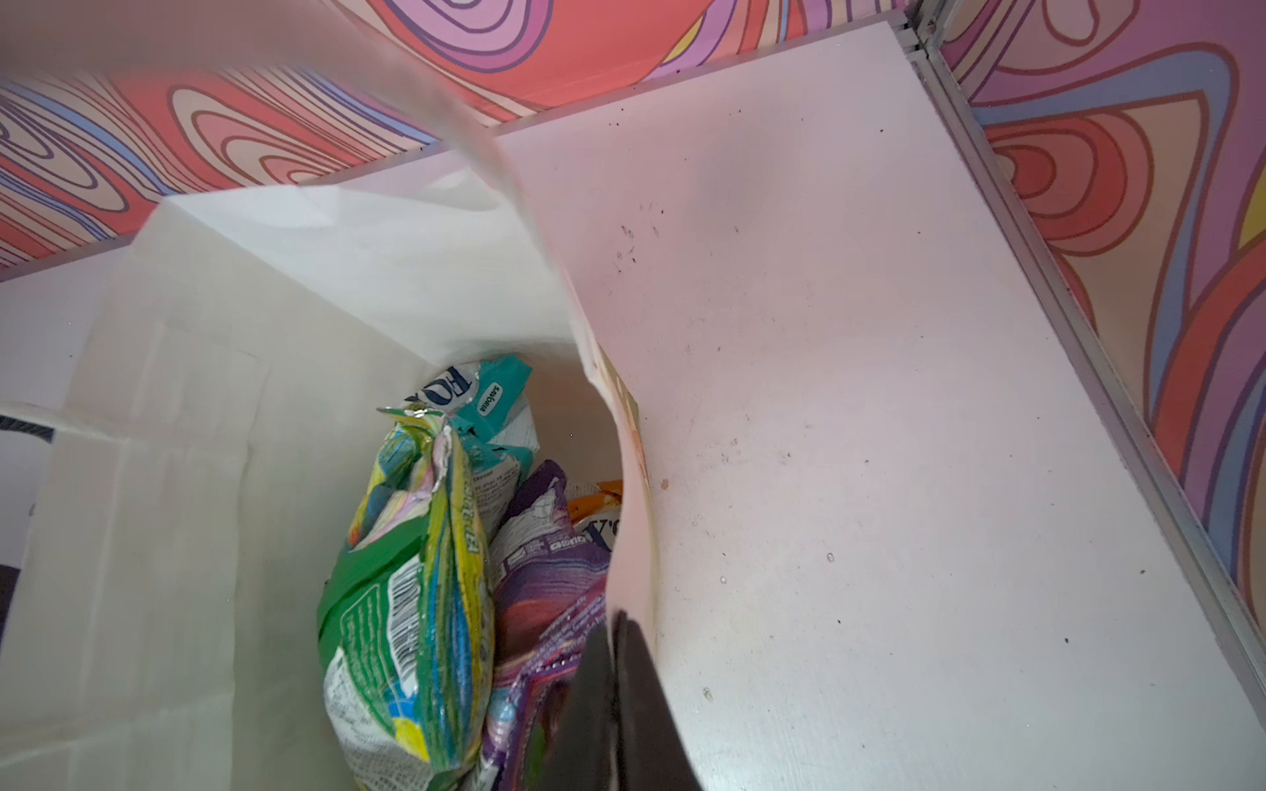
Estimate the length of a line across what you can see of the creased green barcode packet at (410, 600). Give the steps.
Actual size ≈ 7.0 cm
Opposite edges: (322, 600), (490, 600)
Size in the image = 490 - 322 = 168 px
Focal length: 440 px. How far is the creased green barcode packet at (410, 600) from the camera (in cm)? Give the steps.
Depth = focal length * actual size / size in the image = 440 * 7.0 / 168 = 18.3 cm
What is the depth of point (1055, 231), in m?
0.395
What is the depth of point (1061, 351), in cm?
33.4
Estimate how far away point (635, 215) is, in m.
0.429
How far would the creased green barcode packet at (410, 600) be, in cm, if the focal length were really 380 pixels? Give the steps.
Depth = focal length * actual size / size in the image = 380 * 7.0 / 168 = 15.8 cm
